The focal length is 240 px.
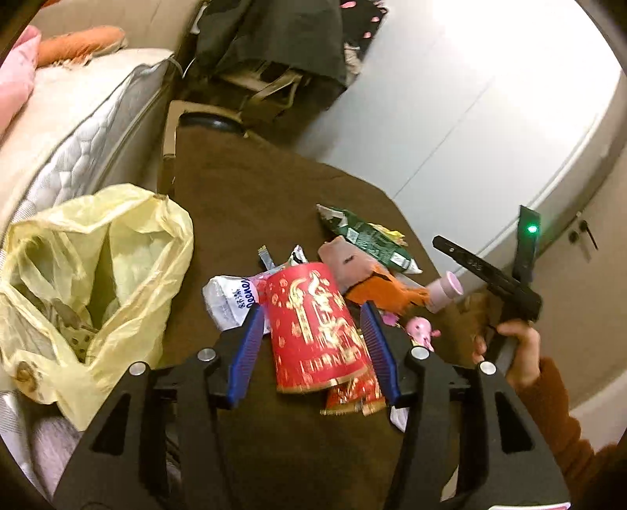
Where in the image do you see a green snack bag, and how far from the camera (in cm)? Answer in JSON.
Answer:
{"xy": [368, 235], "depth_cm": 30.8}

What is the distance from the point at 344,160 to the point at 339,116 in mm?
312

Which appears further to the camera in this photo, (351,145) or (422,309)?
(351,145)

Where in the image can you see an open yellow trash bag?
(90,275)

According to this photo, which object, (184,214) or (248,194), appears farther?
(248,194)

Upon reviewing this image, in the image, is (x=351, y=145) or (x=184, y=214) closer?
(x=184, y=214)

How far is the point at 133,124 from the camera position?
51.4 centimetres

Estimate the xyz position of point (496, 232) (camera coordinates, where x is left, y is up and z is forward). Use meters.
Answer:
(-0.525, 0.052, 0.531)

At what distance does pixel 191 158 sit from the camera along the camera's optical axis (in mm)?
280

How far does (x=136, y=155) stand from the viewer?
0.66m

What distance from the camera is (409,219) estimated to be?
80.9 centimetres

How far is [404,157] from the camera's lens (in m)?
0.83

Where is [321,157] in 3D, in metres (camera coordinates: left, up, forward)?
(-0.059, 0.544, 1.335)

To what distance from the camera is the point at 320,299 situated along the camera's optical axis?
0.516ft

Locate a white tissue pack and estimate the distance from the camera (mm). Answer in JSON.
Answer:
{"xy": [229, 298], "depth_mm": 173}

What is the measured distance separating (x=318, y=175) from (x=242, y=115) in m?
1.00

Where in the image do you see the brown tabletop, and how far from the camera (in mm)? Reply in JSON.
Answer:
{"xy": [251, 220], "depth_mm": 271}

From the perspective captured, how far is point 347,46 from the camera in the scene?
91.5 cm

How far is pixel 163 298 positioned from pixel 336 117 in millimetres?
1372

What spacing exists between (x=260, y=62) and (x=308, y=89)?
0.25 metres

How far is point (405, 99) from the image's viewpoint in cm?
81.6

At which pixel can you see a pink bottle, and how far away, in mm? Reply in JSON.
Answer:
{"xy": [447, 292], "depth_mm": 357}

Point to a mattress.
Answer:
(78, 130)
